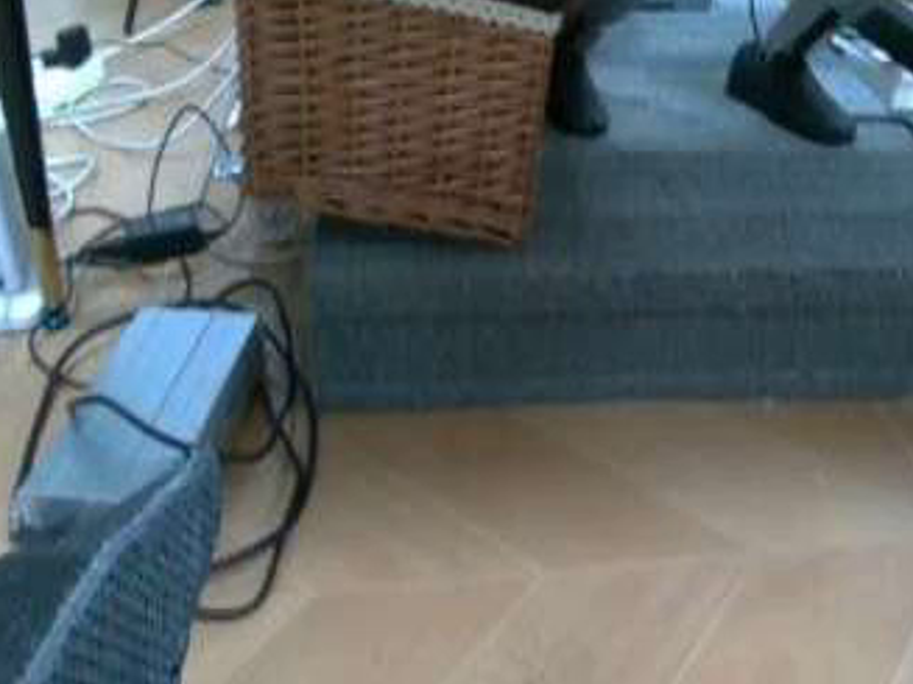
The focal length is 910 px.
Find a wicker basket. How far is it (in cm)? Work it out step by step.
Position in the image: (395, 93)
Edges: (245, 77), (542, 127)
Apparent size = √((542 - 245)² + (127 - 77)²) = 301 px
Physical size ≈ 28.8 cm
Depth = focal length × physical size / apparent size = 910 × 28.8 / 301 = 87.1 cm
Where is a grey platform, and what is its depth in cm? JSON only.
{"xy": [710, 255], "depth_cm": 96.1}
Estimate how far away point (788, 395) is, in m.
0.998
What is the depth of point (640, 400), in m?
0.982
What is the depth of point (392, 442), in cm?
91.8
